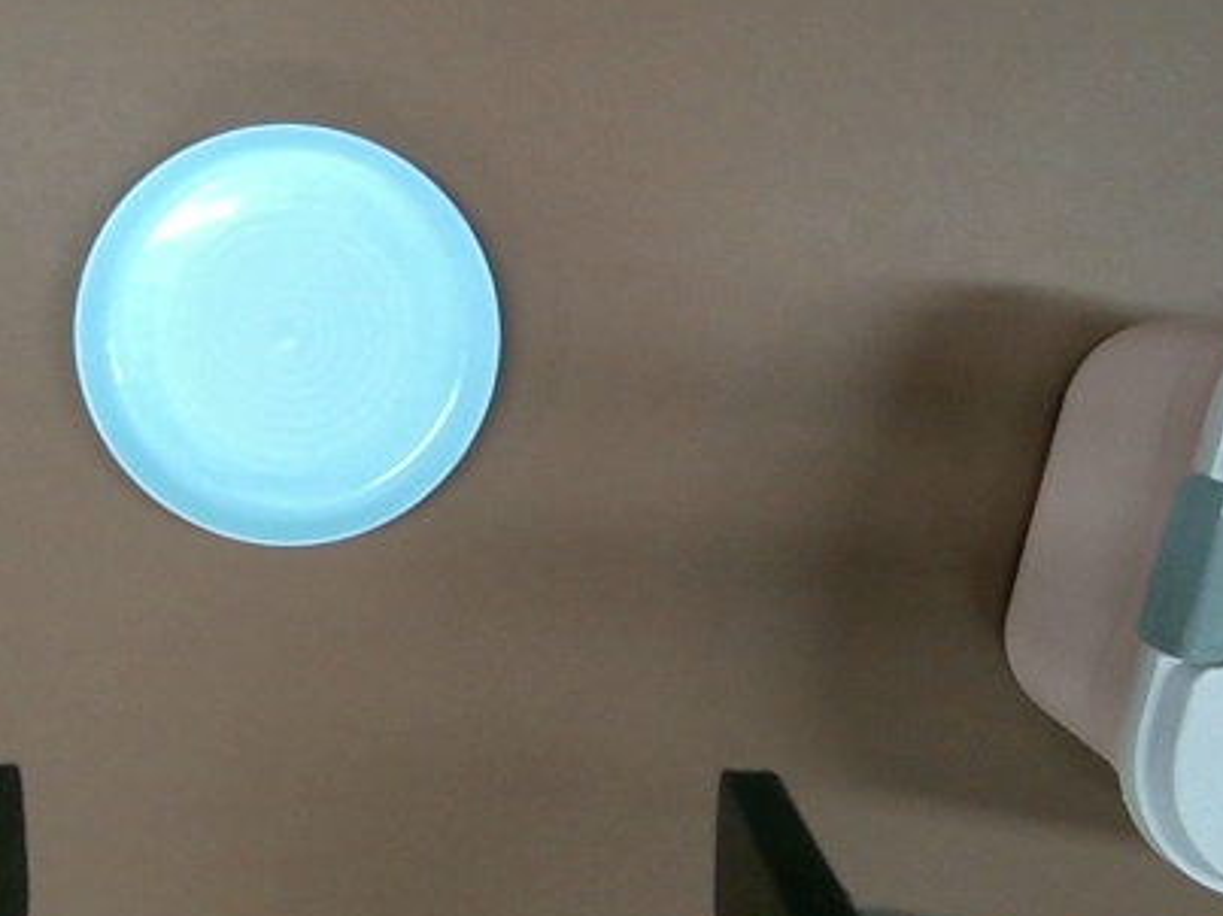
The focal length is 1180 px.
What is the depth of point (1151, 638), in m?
0.425
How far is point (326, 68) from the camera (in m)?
0.524
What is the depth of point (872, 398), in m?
0.559
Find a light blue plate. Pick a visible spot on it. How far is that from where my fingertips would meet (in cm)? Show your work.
Where the fingertips would meet: at (369, 836), depth ≈ 16.4 cm
Light blue plate: at (289, 319), depth ≈ 53.1 cm
Forward = object depth - fingertip depth = 53.1 - 16.4 = 36.7 cm
Right of the fingertips ≈ -5.9 cm
Down from the fingertips ≈ -9.5 cm
Straight-line distance = sqrt(forward^2 + right^2 + down^2) = sqrt(36.7^2 + (-5.9)^2 + (-9.5)^2) = 38.4 cm
